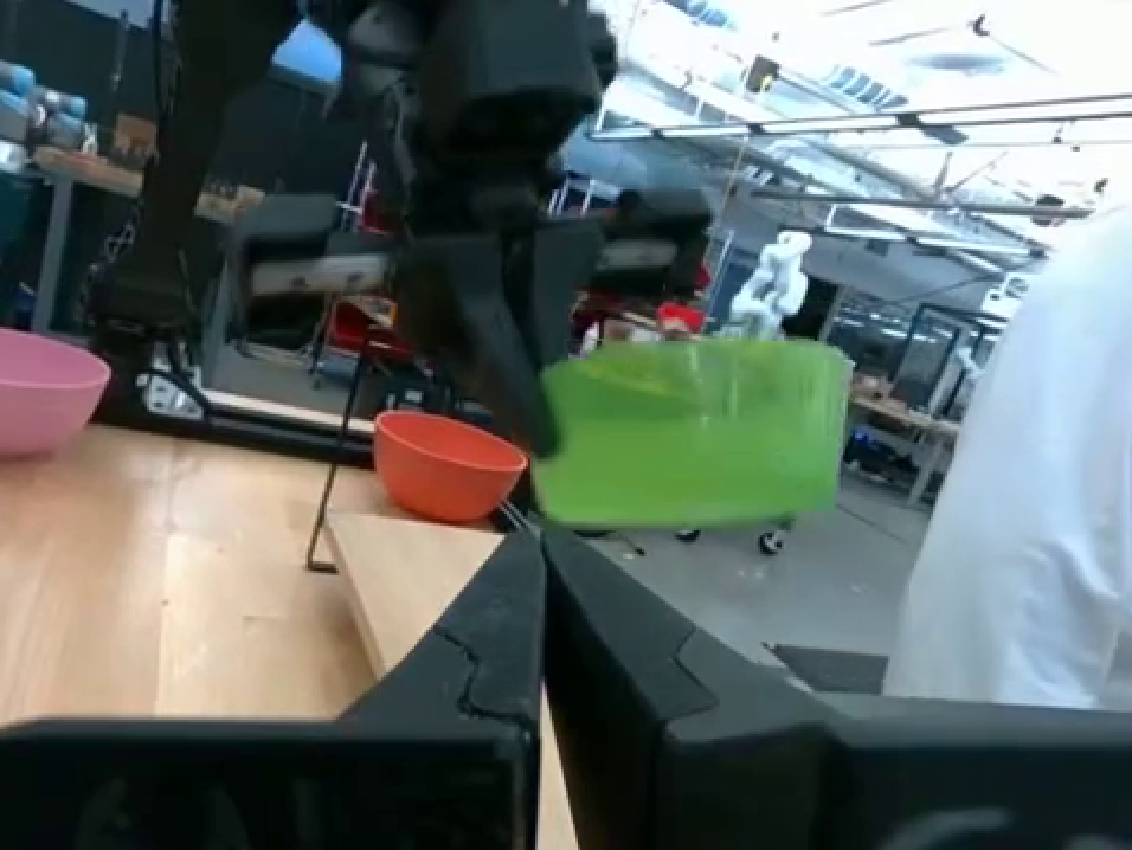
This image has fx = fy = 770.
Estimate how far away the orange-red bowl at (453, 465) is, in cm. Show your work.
True size: about 12.8 cm
Edges: (376, 447), (510, 492)
Size in pixels = sqrt((510 - 376)^2 + (492 - 447)^2) = 141 px
Distance from the camera = focal length * true size / size in pixels = 770 * 12.8 / 141 = 69.9 cm
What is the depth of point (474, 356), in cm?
26.3
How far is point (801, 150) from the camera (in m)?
4.899
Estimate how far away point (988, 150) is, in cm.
485.2
